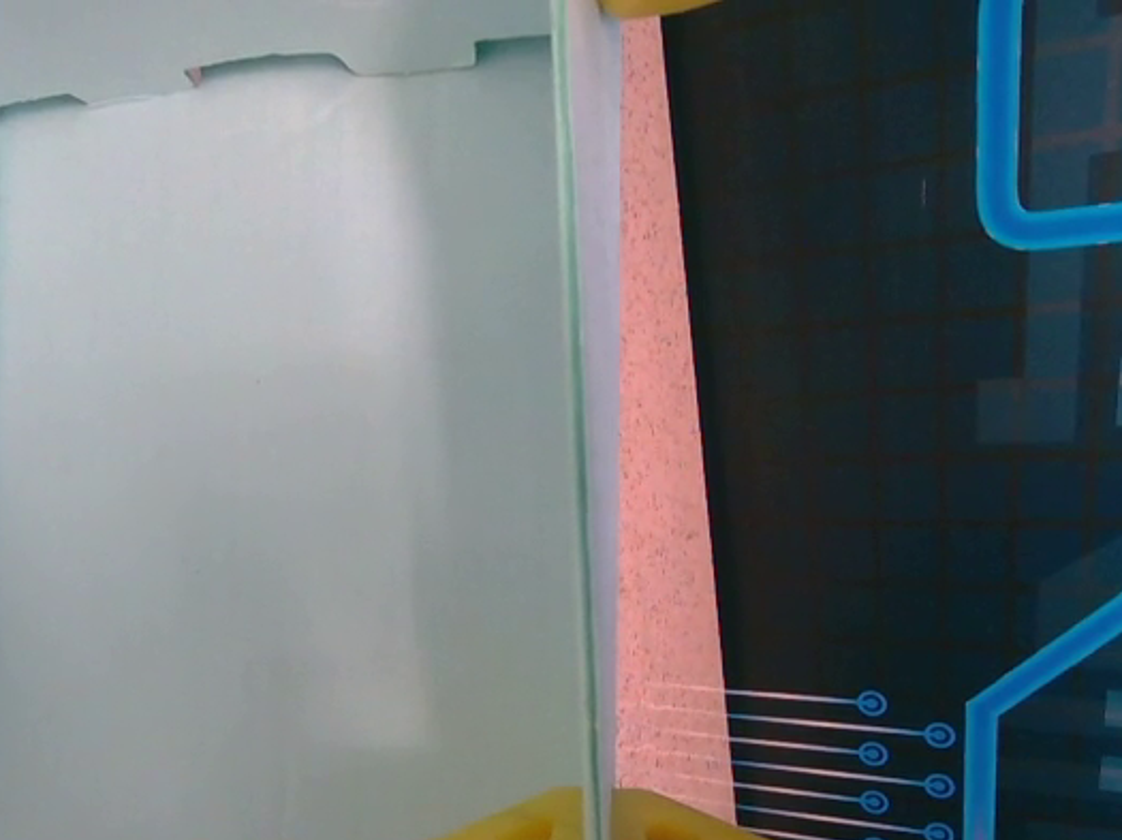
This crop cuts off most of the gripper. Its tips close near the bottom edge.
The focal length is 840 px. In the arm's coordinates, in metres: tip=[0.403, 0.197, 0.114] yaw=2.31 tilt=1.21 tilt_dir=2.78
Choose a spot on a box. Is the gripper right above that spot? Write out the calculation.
Box: at (169, 407)
Going straight down, the gripper lands at: (129, 755)
Gap right in the picture ≈ 0.002 m
Gap up in the picture ≈ 0.051 m
Picture right, in the arm's axes = (cos(yaw), sin(yaw)) = (cos(2.31), sin(2.31)) = (-0.674, 0.739)
Picture up, in the arm's axes = (-sin(yaw), cos(yaw)) = (-0.739, -0.674)
Move = gap right * picture right + gap up * picture up = 0.002 * (-0.674, 0.739) + 0.051 * (-0.739, -0.674) = (-0.039, -0.033) m
New position = tip + move = (0.403, 0.197) + (-0.039, -0.033) = (0.364, 0.164) m
Length of the move = sqrt((-0.039)^2 + (-0.033)^2) = 0.051 m
Lined up (within 0.02 m)? 0.051 >= 0.02, so no
